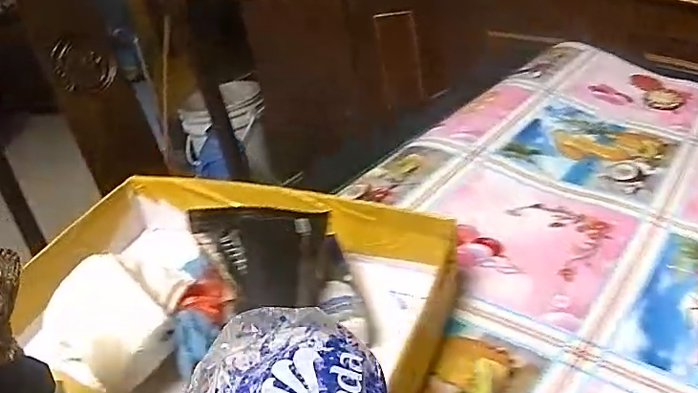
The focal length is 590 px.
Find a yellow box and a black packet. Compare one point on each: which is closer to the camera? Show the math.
Yellow box: pixel (370, 229), depth ~ 33.6 cm
Black packet: pixel (264, 251), depth ~ 26.7 cm
Depths: 26.7 < 33.6
Closer: black packet
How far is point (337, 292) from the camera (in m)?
0.295
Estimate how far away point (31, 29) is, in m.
0.750
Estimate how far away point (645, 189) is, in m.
0.368
